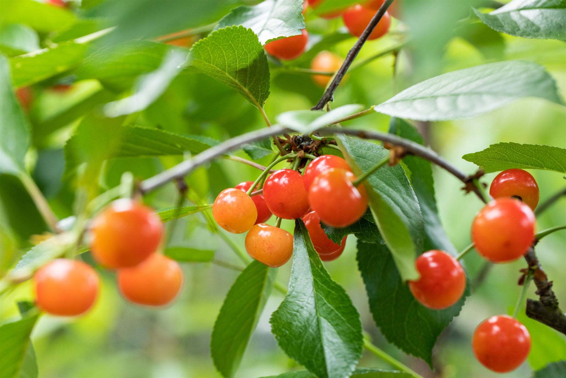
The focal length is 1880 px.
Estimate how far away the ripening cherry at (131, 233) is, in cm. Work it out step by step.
Edges: (90, 232), (163, 232)
Real size ≈ 2.0 cm
Apparent size = 163 - 90 = 73 px
Depth = focal length · real size / apparent size = 1880 · 2.0 / 73 = 51.5 cm
